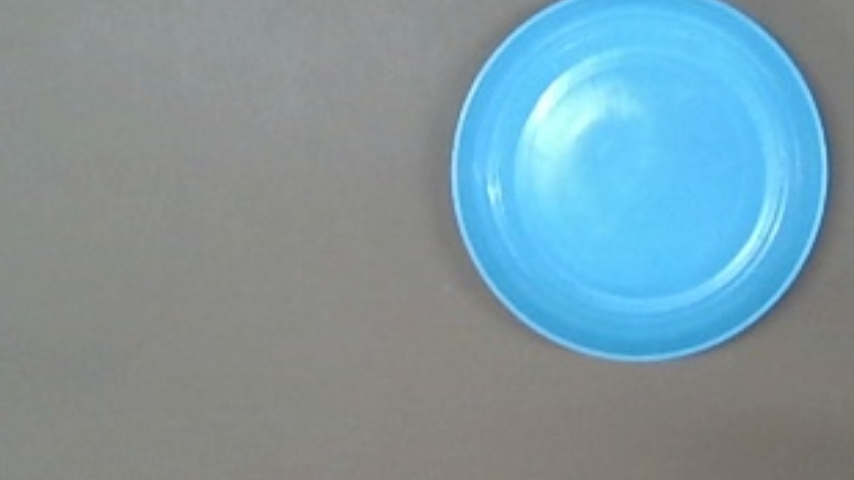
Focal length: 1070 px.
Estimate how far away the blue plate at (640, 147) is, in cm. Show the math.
Physical size ~ 19.8 cm
Opposite edges: (453, 172), (825, 172)
Apparent size = 825 - 453 = 372 px
Distance = focal length * physical size / apparent size = 1070 * 19.8 / 372 = 57.0 cm
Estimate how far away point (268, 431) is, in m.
0.62
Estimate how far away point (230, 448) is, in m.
0.62
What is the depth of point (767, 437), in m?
0.61
